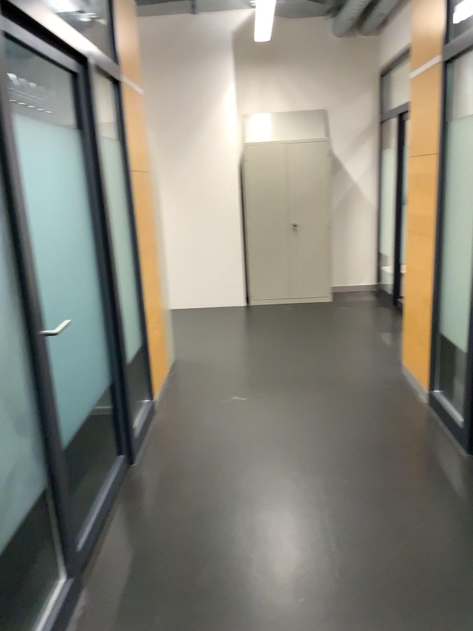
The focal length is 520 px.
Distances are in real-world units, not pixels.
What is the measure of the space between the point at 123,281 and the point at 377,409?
70.9 inches

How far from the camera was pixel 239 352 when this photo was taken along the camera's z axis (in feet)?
14.9

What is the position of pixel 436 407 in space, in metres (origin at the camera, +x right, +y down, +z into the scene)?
(1.25, 0.61, 3.26)

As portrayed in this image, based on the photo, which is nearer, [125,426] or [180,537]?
[180,537]

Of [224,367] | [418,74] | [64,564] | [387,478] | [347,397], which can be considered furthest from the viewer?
[224,367]

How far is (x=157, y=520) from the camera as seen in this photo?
2.37 m

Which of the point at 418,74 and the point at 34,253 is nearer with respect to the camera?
the point at 34,253

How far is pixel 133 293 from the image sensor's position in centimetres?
292

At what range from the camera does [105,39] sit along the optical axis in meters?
2.90

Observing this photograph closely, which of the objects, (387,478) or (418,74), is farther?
(418,74)

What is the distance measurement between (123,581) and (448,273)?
2447mm

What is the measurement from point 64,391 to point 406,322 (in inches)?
90.5

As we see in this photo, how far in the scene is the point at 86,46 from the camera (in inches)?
84.4

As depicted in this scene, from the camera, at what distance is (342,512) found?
2361mm

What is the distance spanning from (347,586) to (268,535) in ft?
1.35

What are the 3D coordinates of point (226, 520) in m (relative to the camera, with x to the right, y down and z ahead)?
(-0.04, 0.95, 2.35)

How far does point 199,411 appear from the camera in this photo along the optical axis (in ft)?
11.4

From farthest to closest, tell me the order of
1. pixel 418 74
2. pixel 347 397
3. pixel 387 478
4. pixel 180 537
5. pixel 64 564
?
pixel 347 397 → pixel 418 74 → pixel 387 478 → pixel 180 537 → pixel 64 564

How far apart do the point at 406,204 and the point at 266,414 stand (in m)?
1.61

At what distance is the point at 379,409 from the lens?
3.38m

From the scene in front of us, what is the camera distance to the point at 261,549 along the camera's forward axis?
216 cm

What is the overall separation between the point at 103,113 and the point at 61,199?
3.85 ft

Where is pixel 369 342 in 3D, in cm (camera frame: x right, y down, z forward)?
(120, 30, 470)
